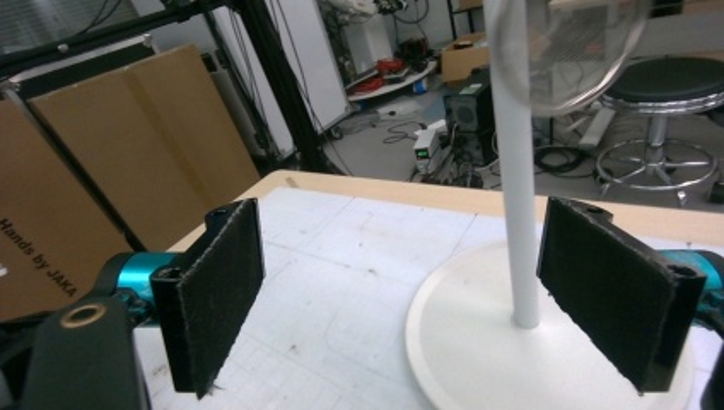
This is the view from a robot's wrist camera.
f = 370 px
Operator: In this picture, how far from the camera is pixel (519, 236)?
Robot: 0.247m
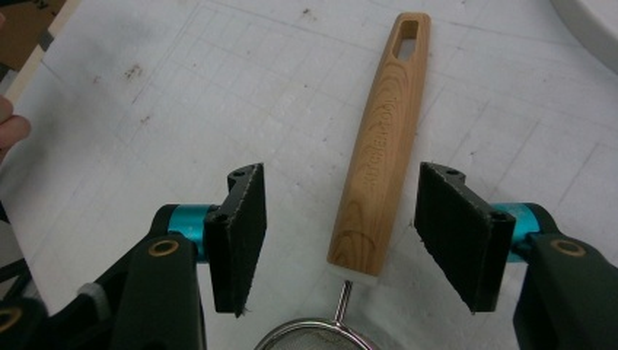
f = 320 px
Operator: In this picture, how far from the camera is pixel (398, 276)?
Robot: 0.126m
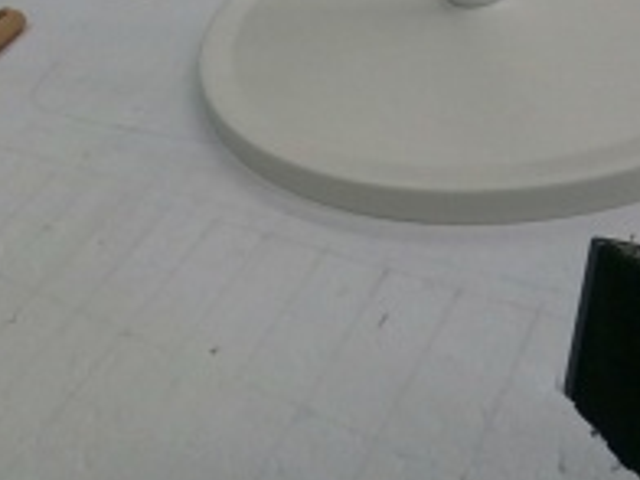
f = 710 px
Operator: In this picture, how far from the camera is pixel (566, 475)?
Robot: 0.153m
